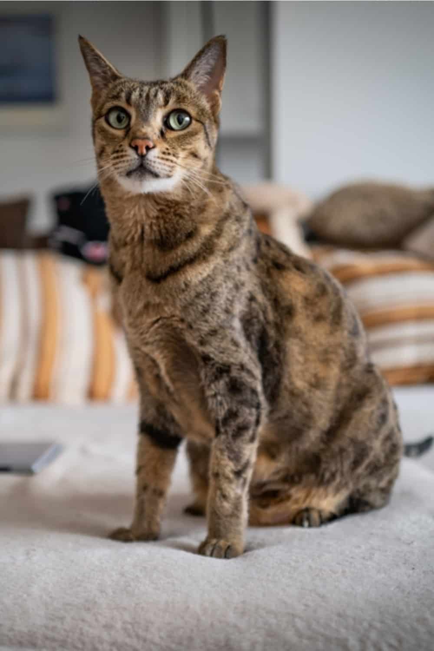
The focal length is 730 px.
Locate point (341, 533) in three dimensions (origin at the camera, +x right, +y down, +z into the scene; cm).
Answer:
(20, 34, 120)

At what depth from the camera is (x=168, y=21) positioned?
11.5 feet

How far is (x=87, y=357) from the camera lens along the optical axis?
2.37m

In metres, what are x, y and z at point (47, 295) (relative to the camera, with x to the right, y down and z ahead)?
(-0.59, -0.10, 2.52)

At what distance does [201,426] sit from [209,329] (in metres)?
0.19

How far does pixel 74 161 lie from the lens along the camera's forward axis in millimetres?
3908

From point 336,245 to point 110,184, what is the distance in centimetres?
212

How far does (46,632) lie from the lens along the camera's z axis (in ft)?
2.79

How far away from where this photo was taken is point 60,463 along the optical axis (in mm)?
1628

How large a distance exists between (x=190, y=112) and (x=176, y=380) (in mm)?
422

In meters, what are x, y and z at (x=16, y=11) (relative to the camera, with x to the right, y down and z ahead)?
(-1.04, -1.62, 3.76)

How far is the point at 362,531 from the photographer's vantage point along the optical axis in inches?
46.9

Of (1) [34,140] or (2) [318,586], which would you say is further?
(1) [34,140]

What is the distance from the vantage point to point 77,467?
1.61 metres

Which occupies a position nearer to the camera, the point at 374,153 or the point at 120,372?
the point at 120,372

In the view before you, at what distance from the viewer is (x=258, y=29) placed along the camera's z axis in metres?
3.39

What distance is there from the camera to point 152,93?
1.10 meters

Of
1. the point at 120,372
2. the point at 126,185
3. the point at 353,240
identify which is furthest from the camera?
the point at 353,240

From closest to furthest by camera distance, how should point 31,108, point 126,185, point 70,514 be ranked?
point 126,185, point 70,514, point 31,108

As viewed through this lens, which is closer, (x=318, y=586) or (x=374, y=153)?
(x=318, y=586)

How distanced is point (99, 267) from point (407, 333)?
1208mm

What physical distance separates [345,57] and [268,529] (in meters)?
2.24

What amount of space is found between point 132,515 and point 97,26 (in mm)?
2835
